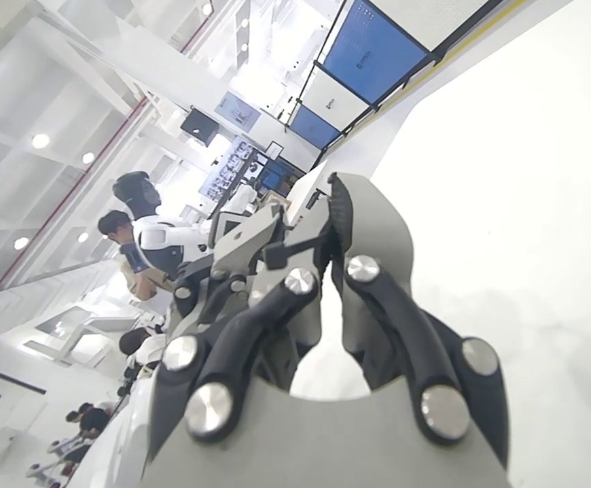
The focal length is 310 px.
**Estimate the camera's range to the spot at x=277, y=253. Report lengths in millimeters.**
Looks like 109 millimeters.

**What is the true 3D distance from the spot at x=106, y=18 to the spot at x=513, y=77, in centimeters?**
Around 409.3 centimeters, point to point.

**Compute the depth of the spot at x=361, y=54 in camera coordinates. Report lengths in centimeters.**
Approximately 285.5 centimeters.

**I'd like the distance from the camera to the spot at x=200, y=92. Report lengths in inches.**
143.9 inches, roughly.

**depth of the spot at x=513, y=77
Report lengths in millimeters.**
Depth: 298 millimeters.

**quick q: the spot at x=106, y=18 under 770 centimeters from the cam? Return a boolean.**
True

